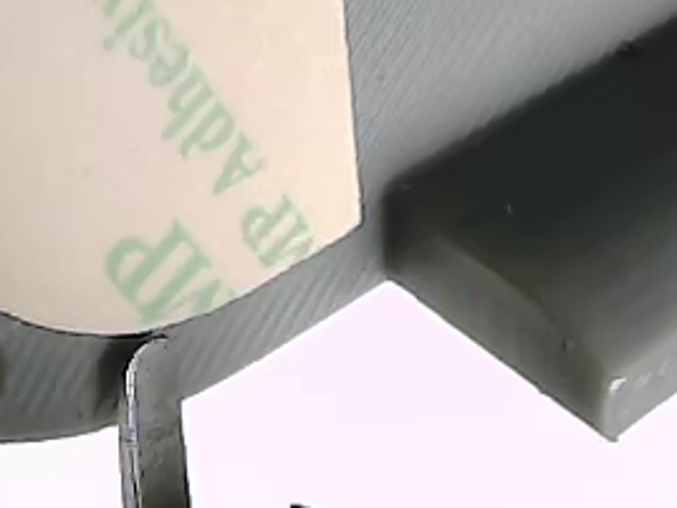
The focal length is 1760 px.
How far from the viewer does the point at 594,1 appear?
121 millimetres

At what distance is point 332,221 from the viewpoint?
0.360 feet

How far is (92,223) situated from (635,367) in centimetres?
3.5

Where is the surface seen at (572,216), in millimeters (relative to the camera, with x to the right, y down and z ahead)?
(15, -2, 114)

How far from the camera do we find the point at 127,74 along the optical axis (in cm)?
9.3

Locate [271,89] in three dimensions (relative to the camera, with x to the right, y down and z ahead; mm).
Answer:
(-4, -9, 101)

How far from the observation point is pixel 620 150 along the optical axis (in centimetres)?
11.9

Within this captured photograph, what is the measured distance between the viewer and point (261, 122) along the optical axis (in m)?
0.10

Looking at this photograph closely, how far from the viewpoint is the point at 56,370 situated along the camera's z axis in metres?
0.10

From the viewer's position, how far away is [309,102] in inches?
4.07

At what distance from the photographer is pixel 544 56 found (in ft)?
0.40

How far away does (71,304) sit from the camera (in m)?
0.10

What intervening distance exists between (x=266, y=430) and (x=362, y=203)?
4.03 inches

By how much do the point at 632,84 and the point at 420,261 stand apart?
0.83 inches

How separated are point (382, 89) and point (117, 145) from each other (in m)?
0.02

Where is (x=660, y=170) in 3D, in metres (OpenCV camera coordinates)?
(0.022, -0.006, 0.117)

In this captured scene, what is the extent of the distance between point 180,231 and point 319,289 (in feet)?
0.06
